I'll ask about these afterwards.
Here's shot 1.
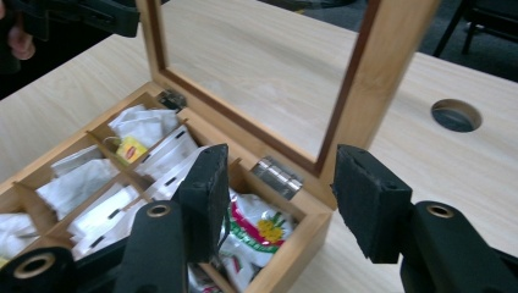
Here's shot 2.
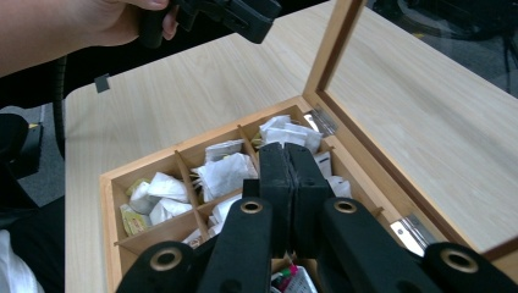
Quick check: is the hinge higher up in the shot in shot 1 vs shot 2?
no

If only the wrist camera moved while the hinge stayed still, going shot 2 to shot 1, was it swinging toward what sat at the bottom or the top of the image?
the top

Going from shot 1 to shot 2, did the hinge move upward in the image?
yes

